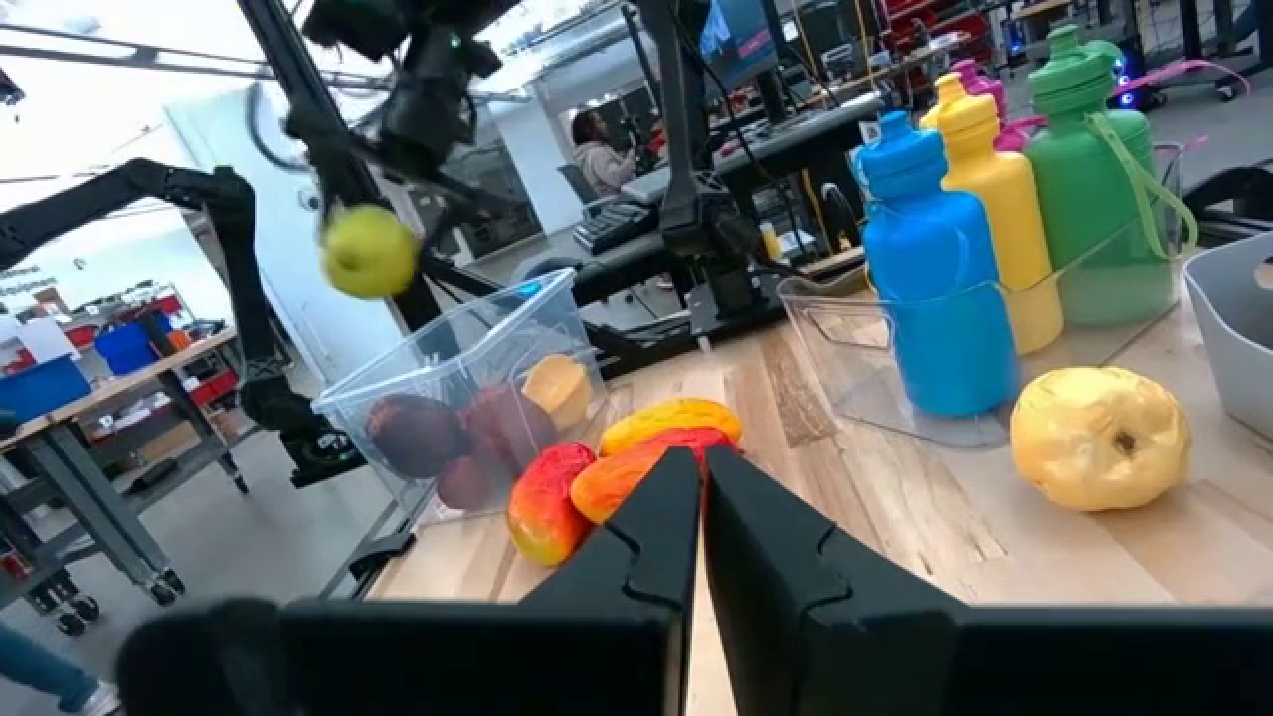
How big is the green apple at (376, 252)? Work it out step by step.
Physical size: about 8.5 cm
Edge pixels: (321, 252), (420, 252)
Size in pixels = 420 - 321 = 99 px
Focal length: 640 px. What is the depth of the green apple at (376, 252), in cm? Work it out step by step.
Depth = focal length * physical size / size in pixels = 640 * 8.5 / 99 = 54.9 cm
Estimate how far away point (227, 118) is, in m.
3.672
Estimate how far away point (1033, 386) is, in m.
0.315
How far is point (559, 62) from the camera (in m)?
4.888
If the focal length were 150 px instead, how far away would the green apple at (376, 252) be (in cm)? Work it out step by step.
Depth = focal length * physical size / size in pixels = 150 * 8.5 / 99 = 12.9 cm
